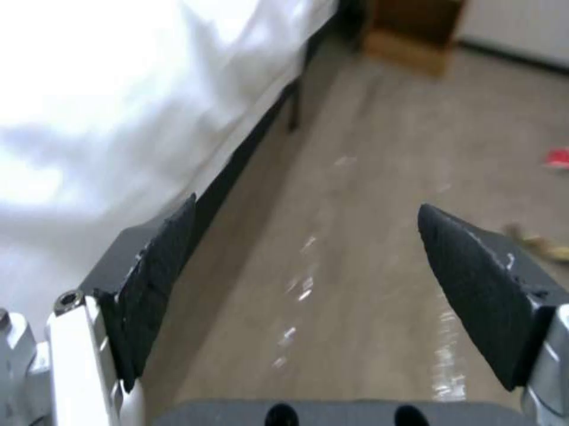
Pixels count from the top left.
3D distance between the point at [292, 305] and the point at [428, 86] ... 112.7 cm
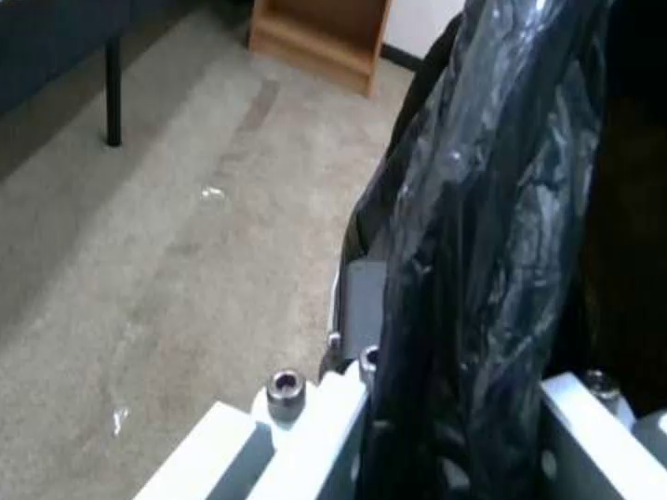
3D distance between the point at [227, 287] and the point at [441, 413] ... 72.1 cm
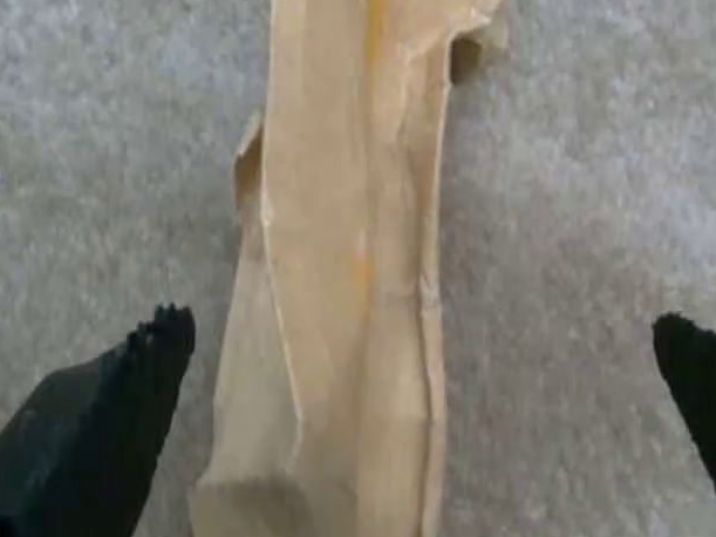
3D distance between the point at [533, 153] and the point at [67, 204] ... 16.1 cm
